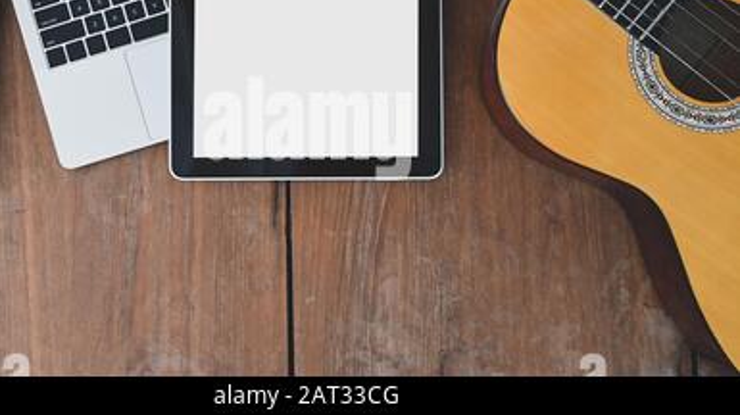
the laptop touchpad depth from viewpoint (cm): 118.4
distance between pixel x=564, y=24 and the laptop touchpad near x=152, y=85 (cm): 36.8
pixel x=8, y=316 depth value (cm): 119.2
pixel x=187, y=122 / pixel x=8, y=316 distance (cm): 24.4
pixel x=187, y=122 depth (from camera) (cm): 115.8
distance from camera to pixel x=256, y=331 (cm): 118.8
